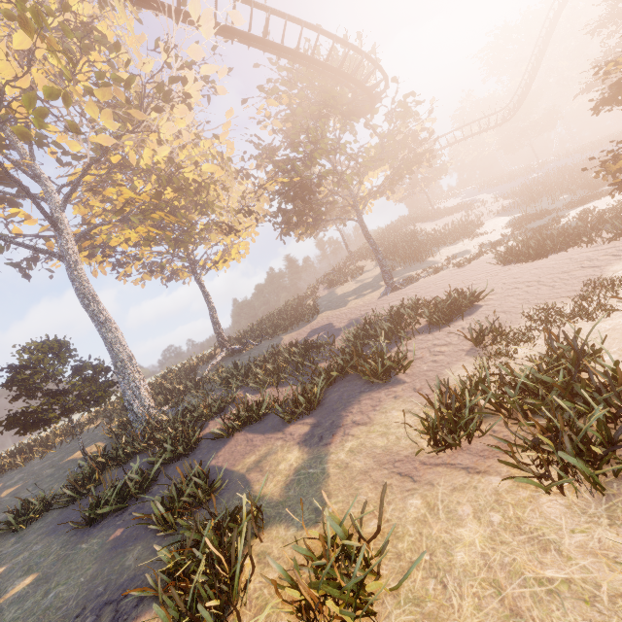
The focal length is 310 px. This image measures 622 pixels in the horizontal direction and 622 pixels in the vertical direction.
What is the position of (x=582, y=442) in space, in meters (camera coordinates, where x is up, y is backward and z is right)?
(-2.05, -4.85, 4.24)

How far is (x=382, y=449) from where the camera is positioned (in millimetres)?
7562

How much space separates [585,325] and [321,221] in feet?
65.9

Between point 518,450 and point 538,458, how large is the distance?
2.44ft

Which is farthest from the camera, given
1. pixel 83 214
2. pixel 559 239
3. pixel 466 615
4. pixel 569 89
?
pixel 569 89

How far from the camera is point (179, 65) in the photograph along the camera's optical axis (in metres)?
17.5

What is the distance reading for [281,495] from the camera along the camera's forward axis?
7.29 meters

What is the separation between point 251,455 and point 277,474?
1.94 metres

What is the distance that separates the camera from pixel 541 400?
664 cm

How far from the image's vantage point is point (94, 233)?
21516 mm

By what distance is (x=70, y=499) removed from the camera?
1191 cm

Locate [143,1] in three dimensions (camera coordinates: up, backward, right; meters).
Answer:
(15.14, -15.21, -8.20)

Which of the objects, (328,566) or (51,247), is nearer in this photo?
(328,566)

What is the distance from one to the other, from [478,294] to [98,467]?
18.2 meters

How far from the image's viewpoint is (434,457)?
6.66 metres

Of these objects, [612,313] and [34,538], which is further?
[34,538]

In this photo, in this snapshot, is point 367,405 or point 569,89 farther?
point 569,89

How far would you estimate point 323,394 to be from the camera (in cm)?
1120

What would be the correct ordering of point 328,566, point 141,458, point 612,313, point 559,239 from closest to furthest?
point 328,566
point 612,313
point 141,458
point 559,239

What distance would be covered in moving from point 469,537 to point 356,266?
3543 centimetres

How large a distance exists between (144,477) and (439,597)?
9753 millimetres

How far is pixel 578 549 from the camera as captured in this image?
12.6 feet

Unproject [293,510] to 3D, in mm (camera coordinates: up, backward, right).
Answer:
(-4280, -6664, -385)
